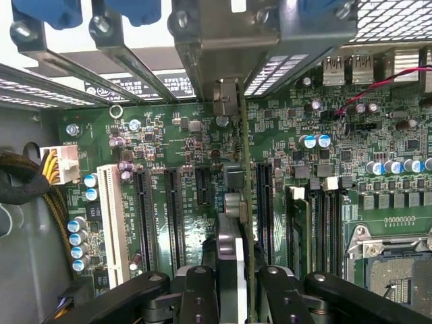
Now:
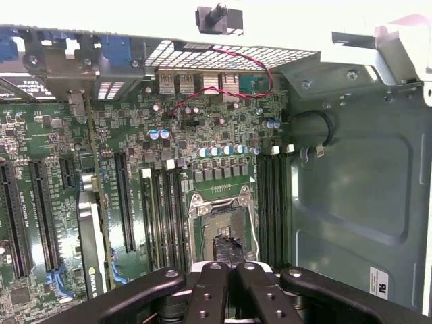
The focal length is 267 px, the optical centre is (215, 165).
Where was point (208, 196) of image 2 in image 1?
[379, 230]
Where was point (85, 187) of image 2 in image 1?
[228, 210]
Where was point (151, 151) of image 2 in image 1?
[303, 163]
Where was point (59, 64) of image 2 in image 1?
[221, 22]
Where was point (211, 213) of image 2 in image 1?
[382, 256]
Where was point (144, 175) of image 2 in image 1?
[296, 196]
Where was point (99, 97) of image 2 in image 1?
[246, 92]
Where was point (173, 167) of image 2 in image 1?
[335, 187]
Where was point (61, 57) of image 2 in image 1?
[225, 11]
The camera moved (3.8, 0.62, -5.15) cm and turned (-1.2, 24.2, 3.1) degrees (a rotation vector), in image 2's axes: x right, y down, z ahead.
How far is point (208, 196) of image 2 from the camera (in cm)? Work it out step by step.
In image 1: (379, 230)
Lens distortion: small
With the camera's turn undone = (379, 230) rotated by (1.2, -24.2, -3.1) degrees = (252, 210)
Disparity in x = 252 - 208 = 44 px
Pixels from centre = 252 - 215 = 37 px
Depth = (focal length * move right - pixels from centre * move ahead) / disparity = (267 * 3.8 - 37 * (-5.15)) / 44 = (1014.6 - (-190.55)) / 44 = 1205.15 / 44 = 27.4 cm
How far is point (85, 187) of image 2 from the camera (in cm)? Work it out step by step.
In image 1: (228, 210)
Lens distortion: small
With the camera's turn undone = (228, 210) rotated by (1.2, -24.2, -3.1) degrees = (113, 210)
Disparity in x = 113 - 85 = 28 px
Pixels from centre = 113 - 215 = -102 px
Depth = (focal length * move right - pixels from centre * move ahead) / disparity = (267 * 3.8 - (-102) * (-5.15)) / 28 = (1014.6 - 525.3) / 28 = 489.3 / 28 = 17.5 cm
